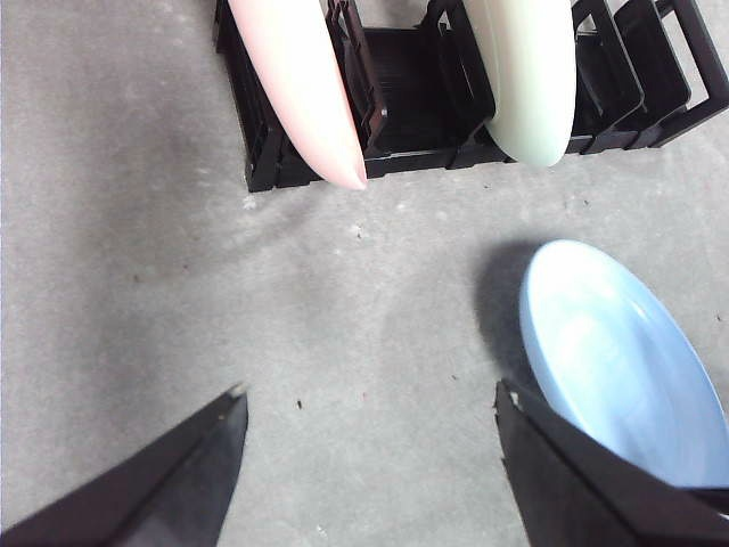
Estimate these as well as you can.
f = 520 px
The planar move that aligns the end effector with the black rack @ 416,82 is 3 centimetres right and 7 centimetres up.
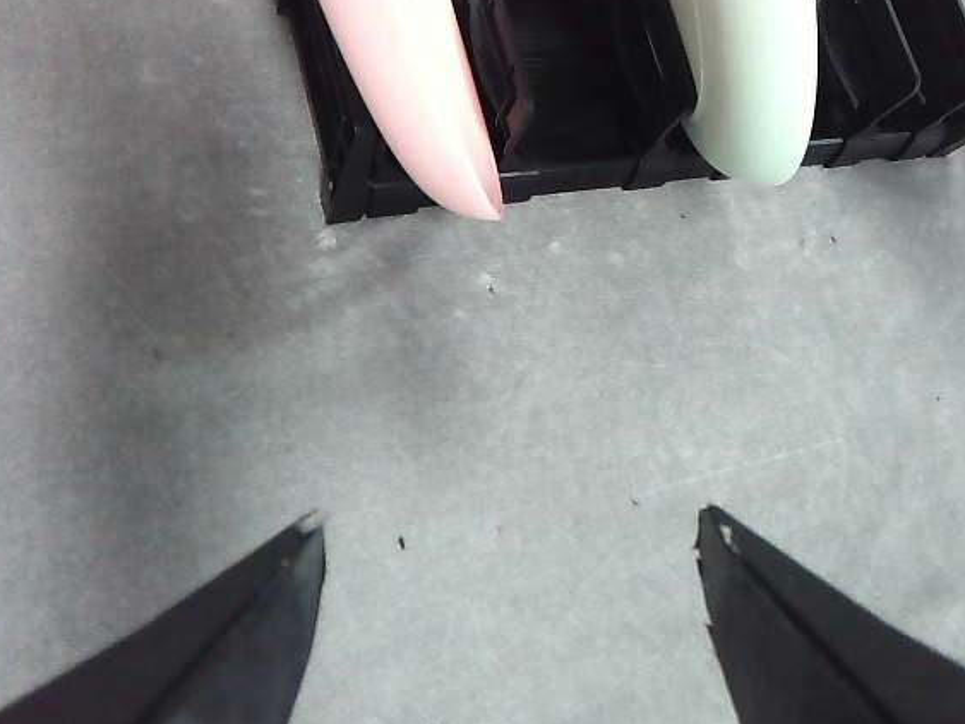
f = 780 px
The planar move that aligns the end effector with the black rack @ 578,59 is 3 centimetres right and 7 centimetres up.
